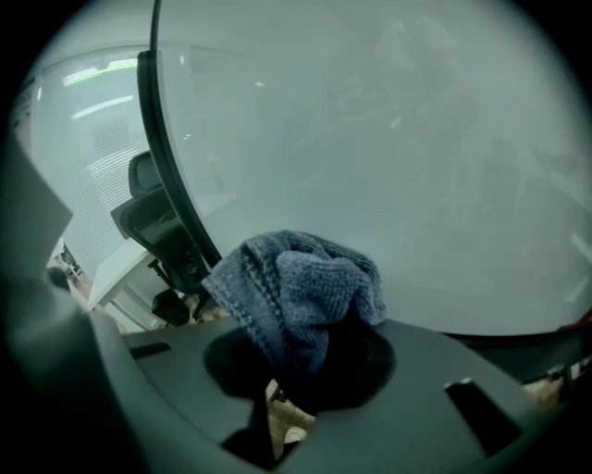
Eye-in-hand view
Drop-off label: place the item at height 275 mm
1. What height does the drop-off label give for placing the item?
275 mm
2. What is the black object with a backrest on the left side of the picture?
It is an office chair.
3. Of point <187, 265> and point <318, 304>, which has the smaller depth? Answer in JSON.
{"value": "point <318, 304>"}
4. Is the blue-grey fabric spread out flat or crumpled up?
It is crumpled up in a bunch.
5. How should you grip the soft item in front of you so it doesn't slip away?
Pinch a thick fold of it firmly between your fingers, since it is soft and will squash.
